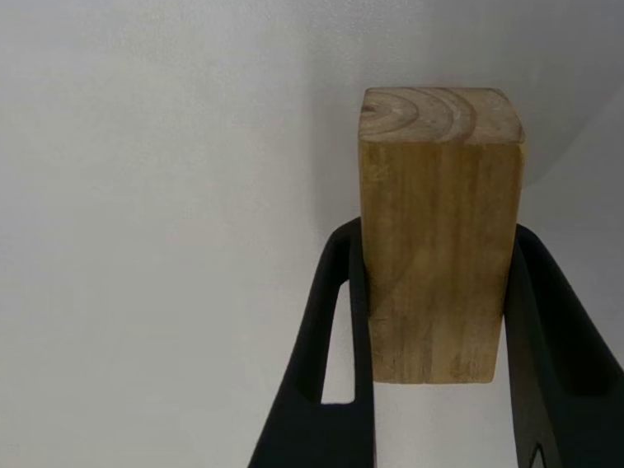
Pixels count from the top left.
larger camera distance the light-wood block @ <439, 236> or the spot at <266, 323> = the spot at <266, 323>
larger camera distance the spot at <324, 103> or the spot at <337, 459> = the spot at <324, 103>
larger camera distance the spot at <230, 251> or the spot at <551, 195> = the spot at <230, 251>
